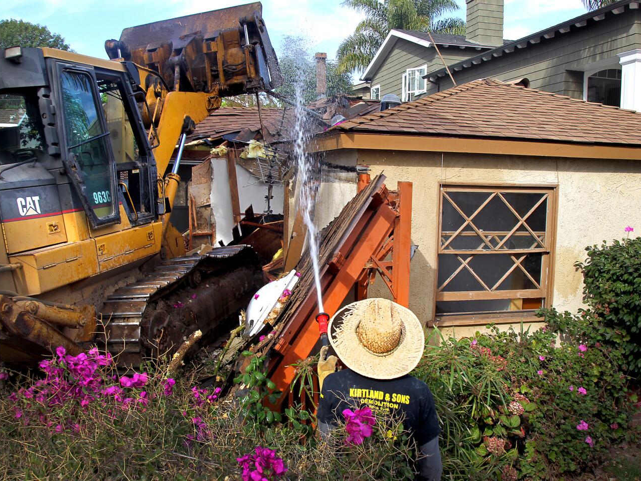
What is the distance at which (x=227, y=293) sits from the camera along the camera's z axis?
6833mm

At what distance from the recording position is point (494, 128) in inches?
230

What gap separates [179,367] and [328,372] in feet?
7.86

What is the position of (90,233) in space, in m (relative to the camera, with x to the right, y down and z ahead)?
(-2.11, -0.06, 4.65)

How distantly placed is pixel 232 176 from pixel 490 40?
36.7 feet

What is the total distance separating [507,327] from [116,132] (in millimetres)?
5041

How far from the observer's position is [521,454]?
15.8ft

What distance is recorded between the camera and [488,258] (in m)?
6.21

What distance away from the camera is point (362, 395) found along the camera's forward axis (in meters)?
2.58

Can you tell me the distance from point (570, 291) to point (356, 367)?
4.69 meters

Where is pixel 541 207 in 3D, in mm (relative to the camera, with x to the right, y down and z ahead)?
(2711, -403, 6220)

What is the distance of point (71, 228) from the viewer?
443cm

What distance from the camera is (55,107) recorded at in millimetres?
4224

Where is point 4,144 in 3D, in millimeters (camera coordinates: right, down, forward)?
(-2748, -839, 4425)

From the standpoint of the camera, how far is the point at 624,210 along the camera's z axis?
21.1ft

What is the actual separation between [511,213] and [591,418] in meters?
2.43

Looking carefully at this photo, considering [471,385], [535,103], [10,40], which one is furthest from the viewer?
[10,40]

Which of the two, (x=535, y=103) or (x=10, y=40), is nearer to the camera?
(x=535, y=103)

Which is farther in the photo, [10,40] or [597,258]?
[10,40]

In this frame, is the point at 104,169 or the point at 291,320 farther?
the point at 104,169

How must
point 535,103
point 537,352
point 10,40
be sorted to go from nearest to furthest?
1. point 537,352
2. point 535,103
3. point 10,40

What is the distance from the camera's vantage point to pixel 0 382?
148 inches

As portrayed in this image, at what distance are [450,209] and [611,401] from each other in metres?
2.64
